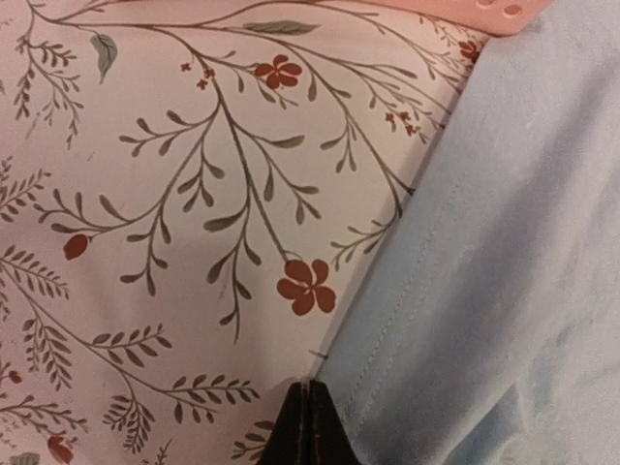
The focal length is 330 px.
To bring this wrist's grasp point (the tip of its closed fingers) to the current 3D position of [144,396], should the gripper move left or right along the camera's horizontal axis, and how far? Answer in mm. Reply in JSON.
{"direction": "left", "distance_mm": 53}

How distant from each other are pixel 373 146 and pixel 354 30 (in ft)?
0.172

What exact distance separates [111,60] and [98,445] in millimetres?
145

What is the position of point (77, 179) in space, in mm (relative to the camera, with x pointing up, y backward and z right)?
(17, -96, -81)

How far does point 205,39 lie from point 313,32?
42 mm

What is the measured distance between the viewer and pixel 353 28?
0.382 feet

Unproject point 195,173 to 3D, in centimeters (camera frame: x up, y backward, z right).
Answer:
(1.7, -10.1, -3.6)

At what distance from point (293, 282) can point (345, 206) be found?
29 millimetres

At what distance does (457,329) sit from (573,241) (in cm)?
7.4

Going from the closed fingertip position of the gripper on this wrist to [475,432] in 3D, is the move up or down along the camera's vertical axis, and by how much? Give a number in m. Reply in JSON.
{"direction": "down", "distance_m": 0.025}

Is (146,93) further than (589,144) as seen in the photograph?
No

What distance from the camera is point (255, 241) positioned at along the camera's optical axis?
10.1 cm

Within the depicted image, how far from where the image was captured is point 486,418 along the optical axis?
0.098 m

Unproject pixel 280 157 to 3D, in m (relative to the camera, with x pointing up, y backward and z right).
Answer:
(0.023, -0.105, -0.009)

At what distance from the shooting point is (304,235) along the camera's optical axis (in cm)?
10.3

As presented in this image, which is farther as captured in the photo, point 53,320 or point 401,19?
point 401,19

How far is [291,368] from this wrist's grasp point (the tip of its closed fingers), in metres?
0.010

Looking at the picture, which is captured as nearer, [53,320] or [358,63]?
[53,320]

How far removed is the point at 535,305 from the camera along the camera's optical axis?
106mm

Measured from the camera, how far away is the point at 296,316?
0.099m

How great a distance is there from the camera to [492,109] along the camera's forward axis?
0.116 metres

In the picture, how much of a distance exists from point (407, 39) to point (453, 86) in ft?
0.092

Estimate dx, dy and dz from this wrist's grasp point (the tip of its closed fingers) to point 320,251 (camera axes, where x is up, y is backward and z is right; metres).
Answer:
(0.045, -0.009, 0.004)

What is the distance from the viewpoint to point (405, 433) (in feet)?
0.316

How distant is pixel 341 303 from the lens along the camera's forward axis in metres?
0.101
